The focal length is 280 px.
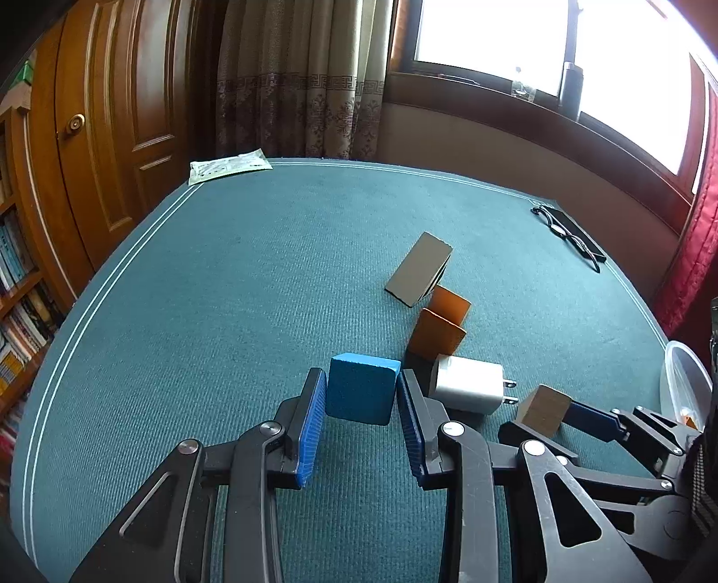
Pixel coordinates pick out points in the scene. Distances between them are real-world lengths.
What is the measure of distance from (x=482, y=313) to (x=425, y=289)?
2.20 inches

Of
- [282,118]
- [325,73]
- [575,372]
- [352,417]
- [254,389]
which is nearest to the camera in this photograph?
[352,417]

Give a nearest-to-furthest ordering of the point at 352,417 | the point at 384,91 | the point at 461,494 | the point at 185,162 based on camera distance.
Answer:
the point at 461,494, the point at 352,417, the point at 384,91, the point at 185,162

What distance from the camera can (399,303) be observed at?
0.213 m

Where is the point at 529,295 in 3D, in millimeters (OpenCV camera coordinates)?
(172, -7, 241)

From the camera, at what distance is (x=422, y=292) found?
209 mm

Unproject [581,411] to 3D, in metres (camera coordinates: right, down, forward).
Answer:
(0.147, 0.072, 0.127)

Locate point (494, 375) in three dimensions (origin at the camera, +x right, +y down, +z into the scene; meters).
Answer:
(0.080, 0.043, 0.145)

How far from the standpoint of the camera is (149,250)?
23.1cm

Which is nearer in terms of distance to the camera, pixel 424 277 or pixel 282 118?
pixel 424 277

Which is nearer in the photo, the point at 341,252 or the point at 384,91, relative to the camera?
the point at 341,252

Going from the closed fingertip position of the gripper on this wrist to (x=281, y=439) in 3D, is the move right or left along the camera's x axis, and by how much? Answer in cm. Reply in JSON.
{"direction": "left", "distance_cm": 2.3}

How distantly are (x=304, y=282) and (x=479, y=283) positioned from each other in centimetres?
16.0

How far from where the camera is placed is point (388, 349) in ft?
0.596

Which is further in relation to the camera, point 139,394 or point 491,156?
point 491,156

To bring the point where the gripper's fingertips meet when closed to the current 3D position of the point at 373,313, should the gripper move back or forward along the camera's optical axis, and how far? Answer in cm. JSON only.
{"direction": "forward", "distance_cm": 7.3}

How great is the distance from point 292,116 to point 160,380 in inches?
35.23

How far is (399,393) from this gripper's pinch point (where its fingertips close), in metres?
0.028

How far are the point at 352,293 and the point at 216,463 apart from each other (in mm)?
166

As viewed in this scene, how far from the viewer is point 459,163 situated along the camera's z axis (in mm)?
705

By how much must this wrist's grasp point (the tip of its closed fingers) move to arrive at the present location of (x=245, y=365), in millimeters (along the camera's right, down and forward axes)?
(-71, 5, 29)

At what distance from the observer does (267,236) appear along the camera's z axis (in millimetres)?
262

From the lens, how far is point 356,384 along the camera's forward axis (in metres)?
0.115

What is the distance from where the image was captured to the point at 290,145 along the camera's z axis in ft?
2.629

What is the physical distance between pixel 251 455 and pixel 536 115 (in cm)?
85.3

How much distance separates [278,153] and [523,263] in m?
0.860

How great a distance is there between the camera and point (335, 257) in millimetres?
247
